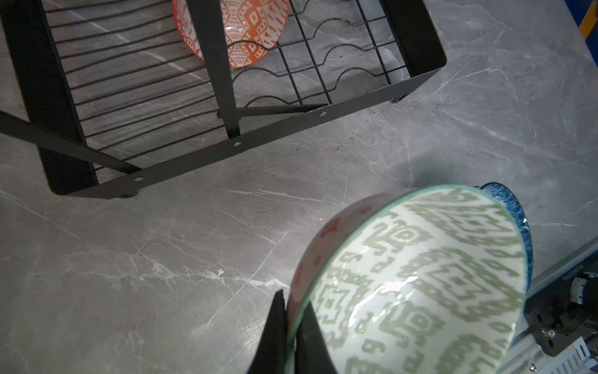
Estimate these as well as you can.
A string stretched from the surface at (258, 243) to the surface at (125, 151) would measure 7.3 inches.
A string stretched from the surface at (353, 184) to the surface at (203, 194) would measure 7.6 inches.
A string stretched from the surface at (513, 14) to the surface at (182, 189) would measure 23.2 inches.
From where the picture was taken, the surface at (203, 194) is about 10.1 inches away.
The distance from the camera to the surface at (258, 243) comes out to 10.2 inches.
Out of the surface at (182, 189) and the surface at (513, 14), closest to the camera is the surface at (182, 189).
From the viewpoint of this photo, the surface at (413, 27) is 10.2 inches away.
